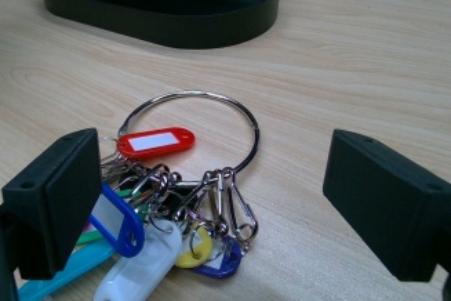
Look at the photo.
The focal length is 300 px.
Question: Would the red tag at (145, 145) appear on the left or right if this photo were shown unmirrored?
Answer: left

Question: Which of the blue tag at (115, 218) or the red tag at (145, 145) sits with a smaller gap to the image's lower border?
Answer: the blue tag

